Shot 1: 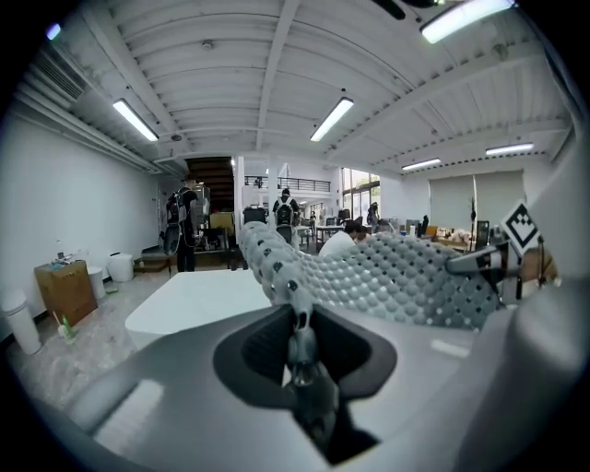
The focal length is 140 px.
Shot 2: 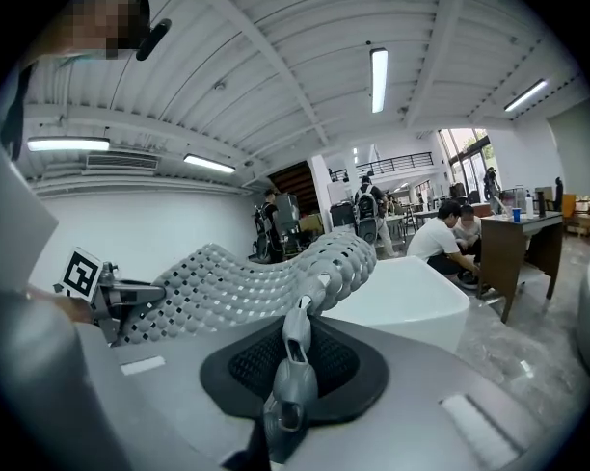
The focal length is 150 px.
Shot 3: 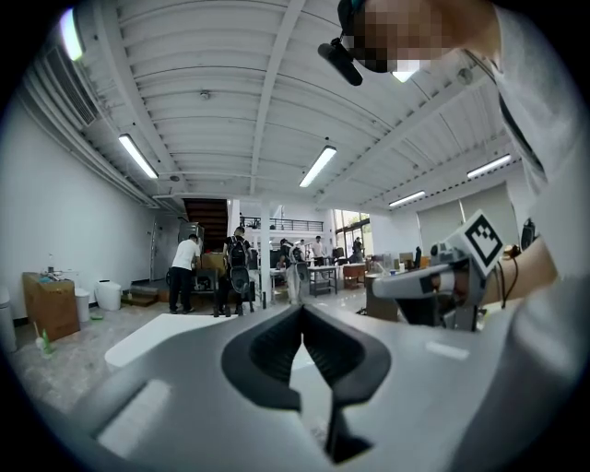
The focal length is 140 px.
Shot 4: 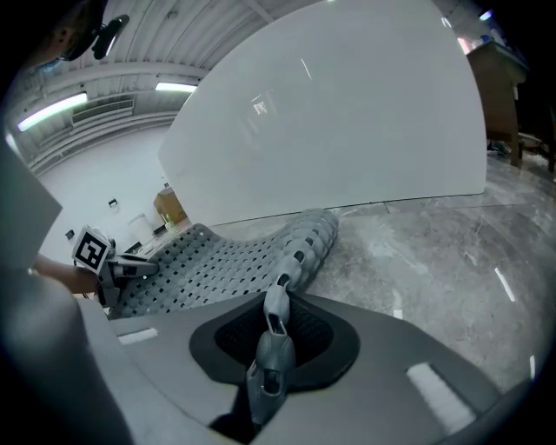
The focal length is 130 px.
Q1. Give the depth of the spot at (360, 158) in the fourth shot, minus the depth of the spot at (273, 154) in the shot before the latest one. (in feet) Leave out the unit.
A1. -6.5

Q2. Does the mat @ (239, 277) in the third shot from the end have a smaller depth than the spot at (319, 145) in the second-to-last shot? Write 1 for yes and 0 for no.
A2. 1

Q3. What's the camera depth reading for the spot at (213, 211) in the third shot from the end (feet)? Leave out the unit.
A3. 12.1

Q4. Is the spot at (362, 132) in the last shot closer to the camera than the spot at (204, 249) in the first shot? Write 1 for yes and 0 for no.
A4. 1

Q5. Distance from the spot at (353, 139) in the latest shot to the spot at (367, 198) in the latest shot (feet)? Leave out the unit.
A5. 0.5

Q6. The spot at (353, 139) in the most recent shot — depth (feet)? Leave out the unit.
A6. 0.8

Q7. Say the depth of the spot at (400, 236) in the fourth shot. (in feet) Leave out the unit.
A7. 0.6

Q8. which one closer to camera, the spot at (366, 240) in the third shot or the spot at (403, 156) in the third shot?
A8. spot at (403, 156) in the third shot

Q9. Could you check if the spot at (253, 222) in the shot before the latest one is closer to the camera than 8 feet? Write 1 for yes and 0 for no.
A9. 0

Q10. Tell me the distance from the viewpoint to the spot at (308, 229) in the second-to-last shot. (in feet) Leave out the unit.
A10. 16.1

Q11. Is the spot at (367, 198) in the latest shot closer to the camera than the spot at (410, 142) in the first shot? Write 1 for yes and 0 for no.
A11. 1

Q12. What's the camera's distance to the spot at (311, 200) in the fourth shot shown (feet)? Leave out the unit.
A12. 1.2

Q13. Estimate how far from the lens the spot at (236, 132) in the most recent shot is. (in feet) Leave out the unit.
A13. 1.1

